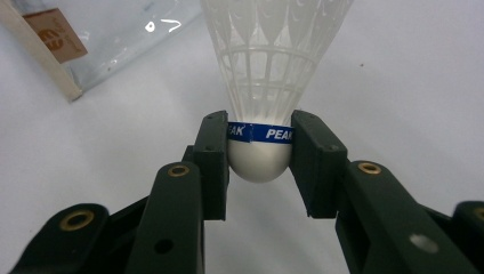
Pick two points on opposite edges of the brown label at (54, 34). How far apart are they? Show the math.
Real size ≈ 1.8 cm
Edge pixels: (44, 43), (68, 24)
Apparent size = √((68 - 44)² + (43 - 24)²) = 31 px
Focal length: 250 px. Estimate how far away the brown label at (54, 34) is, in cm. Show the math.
Distance from the camera = focal length · real size / apparent size = 250 · 1.8 / 31 = 14.5 cm
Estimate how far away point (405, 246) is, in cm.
4.6
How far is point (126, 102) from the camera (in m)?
0.171
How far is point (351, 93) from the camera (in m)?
0.161
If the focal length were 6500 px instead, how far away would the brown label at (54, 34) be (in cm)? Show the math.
Distance from the camera = focal length · real size / apparent size = 6500 · 1.8 / 31 = 377.4 cm
